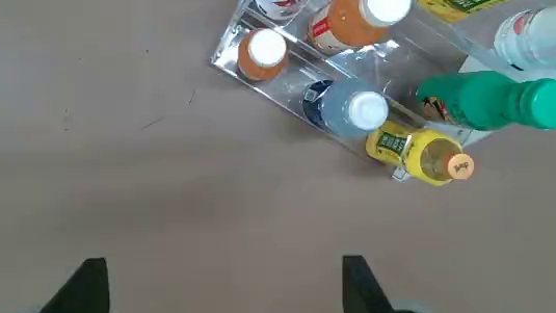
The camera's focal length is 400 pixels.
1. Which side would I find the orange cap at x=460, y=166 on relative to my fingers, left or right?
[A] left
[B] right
B
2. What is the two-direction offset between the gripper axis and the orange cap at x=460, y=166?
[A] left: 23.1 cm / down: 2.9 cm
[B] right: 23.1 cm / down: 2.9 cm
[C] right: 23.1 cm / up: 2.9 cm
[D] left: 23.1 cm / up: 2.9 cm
B
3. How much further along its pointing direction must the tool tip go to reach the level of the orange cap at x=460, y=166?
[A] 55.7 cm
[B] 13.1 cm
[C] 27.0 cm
C
